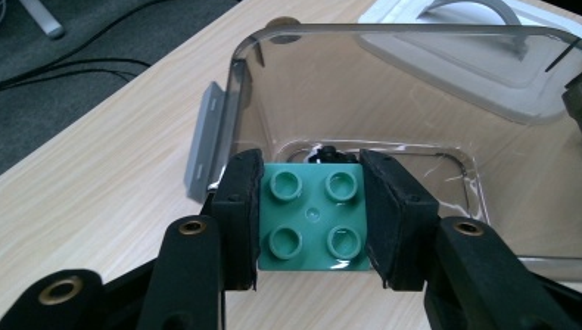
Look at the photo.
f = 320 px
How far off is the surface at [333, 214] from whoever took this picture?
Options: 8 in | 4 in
4 in
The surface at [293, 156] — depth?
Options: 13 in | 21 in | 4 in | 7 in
13 in
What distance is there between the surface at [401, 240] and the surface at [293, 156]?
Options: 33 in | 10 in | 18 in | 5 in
10 in
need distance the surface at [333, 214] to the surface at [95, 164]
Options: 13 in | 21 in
13 in
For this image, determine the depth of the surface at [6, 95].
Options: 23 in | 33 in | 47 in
47 in
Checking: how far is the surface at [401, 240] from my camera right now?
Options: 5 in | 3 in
3 in
